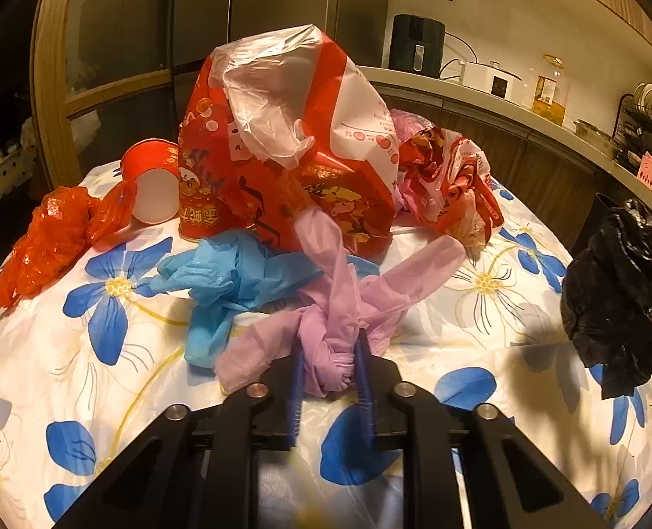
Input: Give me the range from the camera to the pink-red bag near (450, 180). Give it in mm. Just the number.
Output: 165
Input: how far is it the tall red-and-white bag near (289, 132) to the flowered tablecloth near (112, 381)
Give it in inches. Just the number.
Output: 5.7
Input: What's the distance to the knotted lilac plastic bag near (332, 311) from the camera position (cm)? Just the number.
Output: 11.2
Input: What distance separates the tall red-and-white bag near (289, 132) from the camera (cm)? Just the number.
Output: 10.9
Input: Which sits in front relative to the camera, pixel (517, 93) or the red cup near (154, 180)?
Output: red cup near (154, 180)
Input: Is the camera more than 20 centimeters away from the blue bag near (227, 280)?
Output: No
